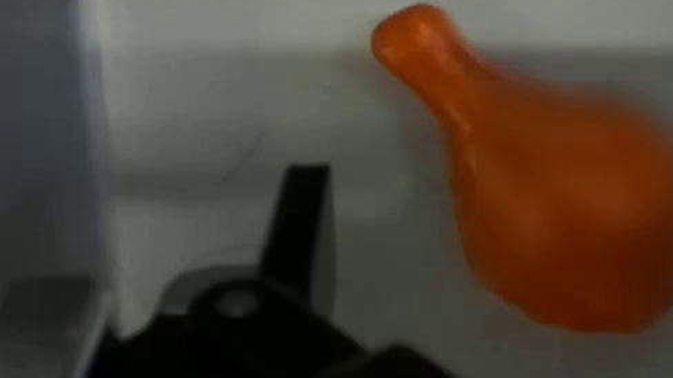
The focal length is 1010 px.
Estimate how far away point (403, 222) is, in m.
0.21
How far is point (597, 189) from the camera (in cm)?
17.2
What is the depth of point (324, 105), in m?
0.20
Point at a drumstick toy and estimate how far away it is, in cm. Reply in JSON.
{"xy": [571, 199], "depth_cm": 17.1}
